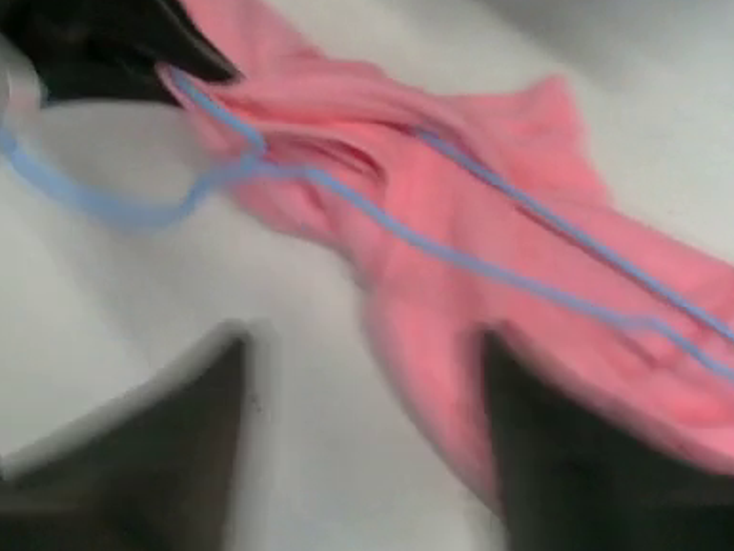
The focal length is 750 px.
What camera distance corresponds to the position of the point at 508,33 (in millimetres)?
404

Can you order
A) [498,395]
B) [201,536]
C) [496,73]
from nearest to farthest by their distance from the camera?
[201,536] < [498,395] < [496,73]

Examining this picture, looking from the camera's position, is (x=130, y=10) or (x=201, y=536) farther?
(x=130, y=10)

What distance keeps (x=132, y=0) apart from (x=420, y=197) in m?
0.18

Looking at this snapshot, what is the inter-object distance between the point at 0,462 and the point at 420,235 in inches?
9.44

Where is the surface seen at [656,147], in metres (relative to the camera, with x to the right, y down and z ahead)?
(0.146, -0.064, 0.376)

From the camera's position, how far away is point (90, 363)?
390 millimetres

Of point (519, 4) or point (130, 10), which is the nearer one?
point (130, 10)

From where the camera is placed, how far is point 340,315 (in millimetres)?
378

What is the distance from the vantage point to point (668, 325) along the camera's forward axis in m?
0.33

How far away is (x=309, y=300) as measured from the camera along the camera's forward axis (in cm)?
38.2

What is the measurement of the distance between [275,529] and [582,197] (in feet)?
0.71

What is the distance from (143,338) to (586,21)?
28.9 centimetres

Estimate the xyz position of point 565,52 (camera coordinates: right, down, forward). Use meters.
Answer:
(0.106, -0.119, 0.396)

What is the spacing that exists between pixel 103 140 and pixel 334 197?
14.8cm

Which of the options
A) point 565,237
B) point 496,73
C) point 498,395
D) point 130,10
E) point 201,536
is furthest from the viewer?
point 496,73

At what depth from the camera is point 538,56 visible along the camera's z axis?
0.40 meters

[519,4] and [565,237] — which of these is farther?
[519,4]

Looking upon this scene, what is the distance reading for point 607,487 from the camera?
7.1 cm

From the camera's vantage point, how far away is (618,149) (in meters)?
0.38

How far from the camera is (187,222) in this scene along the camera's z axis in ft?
1.32

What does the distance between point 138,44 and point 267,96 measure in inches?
5.36

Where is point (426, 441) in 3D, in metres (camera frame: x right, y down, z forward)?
(0.027, 0.078, 0.357)
